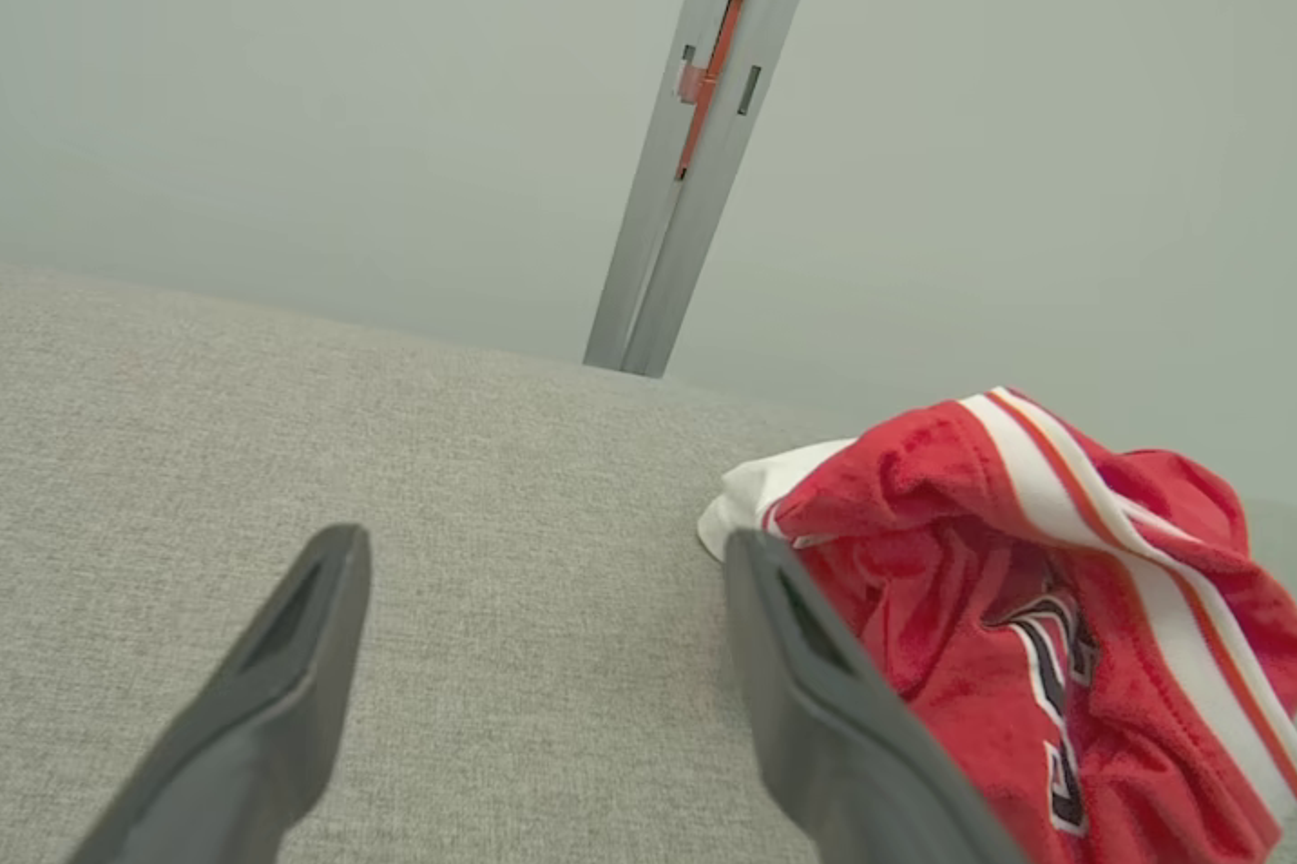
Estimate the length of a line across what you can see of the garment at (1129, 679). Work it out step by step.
Real size ≈ 13.3 cm
Opposite edges: (879, 427), (1280, 832)
Size in the image = √((1280 - 879)² + (832 - 427)²) = 570 px
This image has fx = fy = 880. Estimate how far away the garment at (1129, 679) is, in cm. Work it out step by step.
Distance = focal length · real size / size in the image = 880 · 13.3 / 570 = 20.5 cm
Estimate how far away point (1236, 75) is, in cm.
67.6
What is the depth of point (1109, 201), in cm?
72.8
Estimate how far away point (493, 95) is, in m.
0.650
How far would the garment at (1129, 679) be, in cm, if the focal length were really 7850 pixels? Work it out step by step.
Distance = focal length · real size / size in the image = 7850 · 13.3 / 570 = 183.2 cm
